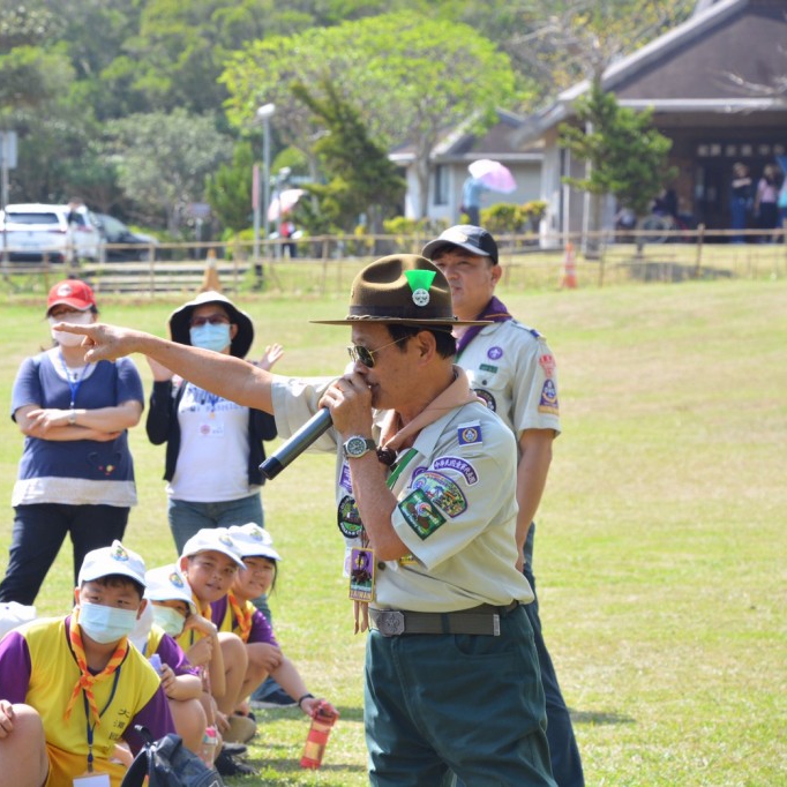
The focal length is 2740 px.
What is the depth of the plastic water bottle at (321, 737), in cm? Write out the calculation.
Opposite edges: (328, 705), (306, 769)
Real size ≈ 28.0 cm
Apparent size = √((328 - 306)² + (769 - 705)²) = 68 px
Depth = focal length · real size / apparent size = 2740 · 28.0 / 68 = 1128.2 cm
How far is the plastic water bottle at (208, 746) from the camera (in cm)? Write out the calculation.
Opposite edges: (214, 726), (207, 765)
Real size ≈ 15.5 cm
Apparent size = √((214 - 207)² + (765 - 726)²) = 40 px
Depth = focal length · real size / apparent size = 2740 · 15.5 / 40 = 1061.8 cm
